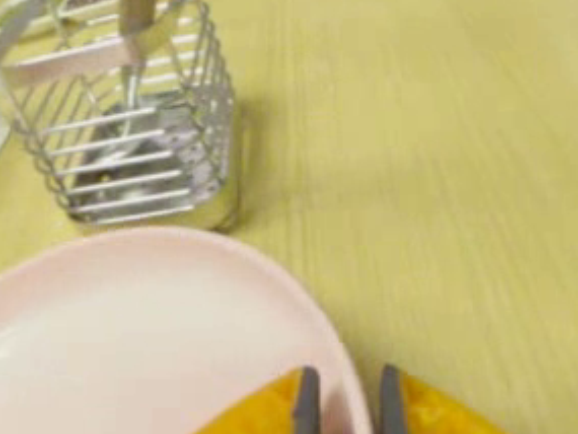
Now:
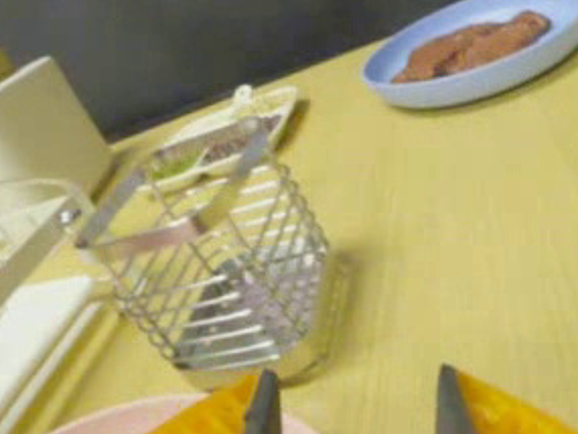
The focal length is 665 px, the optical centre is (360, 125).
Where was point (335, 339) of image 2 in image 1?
[245, 193]
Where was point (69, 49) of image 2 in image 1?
out of view
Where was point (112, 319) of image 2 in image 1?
out of view
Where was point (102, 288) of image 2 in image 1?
out of view
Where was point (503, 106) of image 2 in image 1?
out of view
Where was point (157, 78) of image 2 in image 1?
out of view
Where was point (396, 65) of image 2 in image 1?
out of view
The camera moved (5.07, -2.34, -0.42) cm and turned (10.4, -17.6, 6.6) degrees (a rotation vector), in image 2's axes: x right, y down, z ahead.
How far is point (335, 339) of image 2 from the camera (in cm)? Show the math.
Match in image 1: (245, 193)
Lens distortion: too large to triangulate
Estimated depth ≈ 27.3 cm
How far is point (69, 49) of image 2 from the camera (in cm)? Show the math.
Match in image 1: out of view, so can't triangulate
Estimated depth ≈ 94.1 cm
